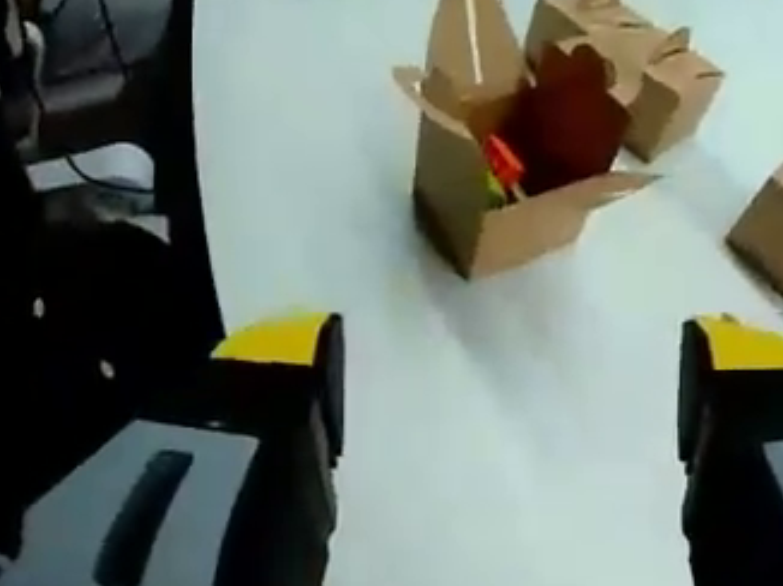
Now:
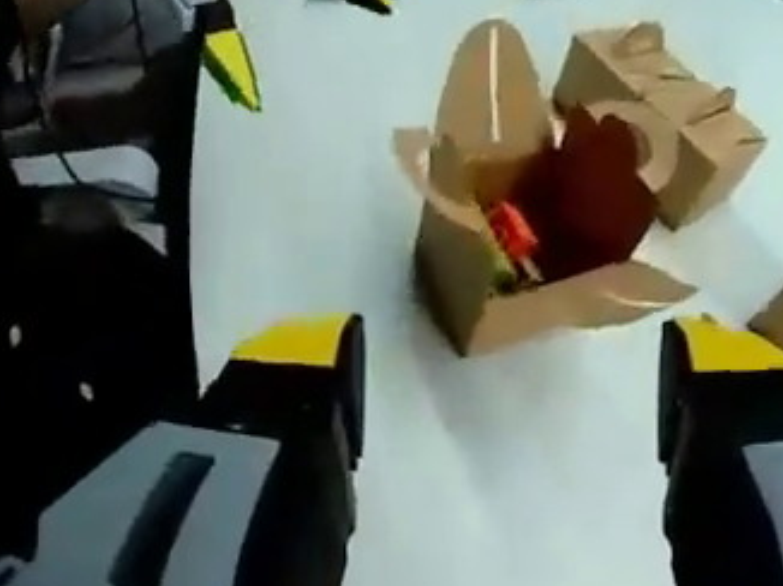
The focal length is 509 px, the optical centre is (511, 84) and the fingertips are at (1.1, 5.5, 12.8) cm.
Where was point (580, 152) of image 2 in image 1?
[554, 89]
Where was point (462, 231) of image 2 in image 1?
[458, 146]
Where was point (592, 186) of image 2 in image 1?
[567, 119]
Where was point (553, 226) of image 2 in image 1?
[536, 156]
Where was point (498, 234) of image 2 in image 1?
[489, 160]
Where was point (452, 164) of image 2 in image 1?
[443, 92]
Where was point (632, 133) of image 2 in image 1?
[600, 60]
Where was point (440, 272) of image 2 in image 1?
[438, 204]
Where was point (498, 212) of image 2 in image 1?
[487, 143]
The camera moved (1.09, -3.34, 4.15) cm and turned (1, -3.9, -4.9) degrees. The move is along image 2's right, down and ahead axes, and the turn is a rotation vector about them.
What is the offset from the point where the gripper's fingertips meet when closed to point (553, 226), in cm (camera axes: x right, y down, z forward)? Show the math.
In image 1: (536, 156)
Lens distortion: small
With the camera's turn undone = (536, 156) rotated by (-1, 3.9, 4.9) degrees = (564, 169)
Parallax in y = 169 − 226 = -57 px
Pixels from centre = 169 − 84 = 85 px
Depth = (focal length × move down − pixels from centre × move ahead) / parallax = (509 × (-3.34) − 85 × 4.15) / (-57) = (-1700.06 − 352.75) / (-57) = -2052.81 / (-57) = 36.0 cm
Right of the camera ≈ 3.1 cm
Down from the camera ≈ 10.4 cm
Offset = (right, down, depth) − fingertips = (3.1, 10.4, 36.0) − (1.1, 5.5, 12.8) = (2.0, 4.9, 23.2) cm
Between the fingers? no
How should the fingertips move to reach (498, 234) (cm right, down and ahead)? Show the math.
In image 1: (489, 160)
Lens distortion: small
With the camera's turn undone = (489, 160) rotated by (-1, 3.9, 4.9) degrees = (517, 168)
Parallax in y = 168 − 234 = -66 px
Pixels from centre = 168 − 84 = 84 px
Depth = (focal length × move down − pixels from centre × move ahead) / parallax = (509 × (-3.34) − 84 × 4.15) / (-66) = (-1700.06 − 348.6) / (-66) = -2048.66 / (-66) = 31.0 cm
Right of the camera ≈ -0.8 cm
Down from the camera ≈ 9.5 cm
Offset = (right, down, depth) − fingertips = (-0.8, 9.5, 31.0) − (1.1, 5.5, 12.8) = (-1.9, 4.0, 18.2) cm
Between the fingers? no
